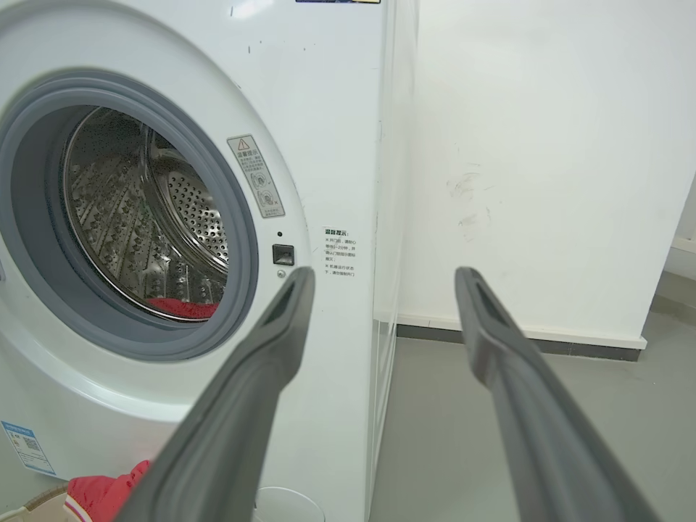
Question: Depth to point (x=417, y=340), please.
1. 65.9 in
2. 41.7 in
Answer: 2

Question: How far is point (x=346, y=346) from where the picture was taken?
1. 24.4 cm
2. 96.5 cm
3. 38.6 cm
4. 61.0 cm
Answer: 3

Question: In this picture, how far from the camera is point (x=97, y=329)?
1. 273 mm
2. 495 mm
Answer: 2

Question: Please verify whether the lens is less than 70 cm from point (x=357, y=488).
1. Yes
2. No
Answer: 1

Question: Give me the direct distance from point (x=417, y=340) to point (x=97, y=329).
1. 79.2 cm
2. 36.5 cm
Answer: 1

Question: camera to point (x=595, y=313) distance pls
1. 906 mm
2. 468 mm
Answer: 1

